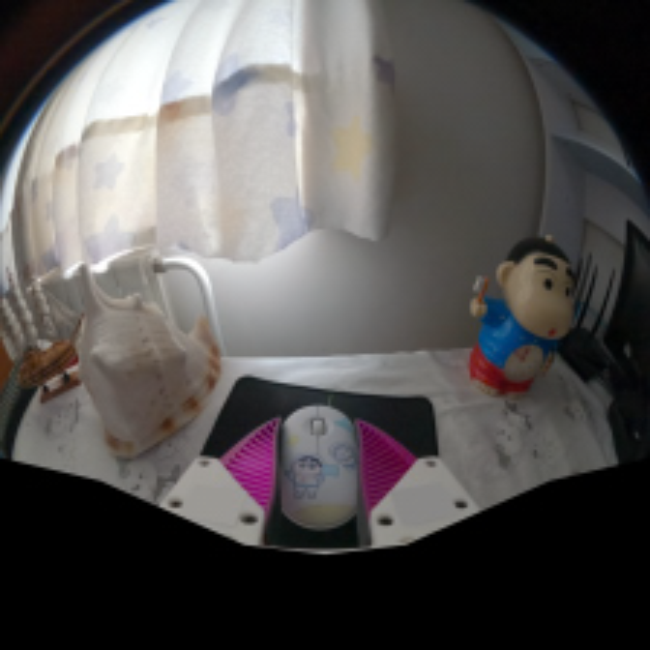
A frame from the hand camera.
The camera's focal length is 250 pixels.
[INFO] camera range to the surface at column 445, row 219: 0.455 meters
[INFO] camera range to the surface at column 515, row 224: 0.454 meters
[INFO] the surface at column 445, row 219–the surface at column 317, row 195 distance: 0.266 meters
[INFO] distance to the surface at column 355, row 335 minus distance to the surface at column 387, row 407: 0.338 meters
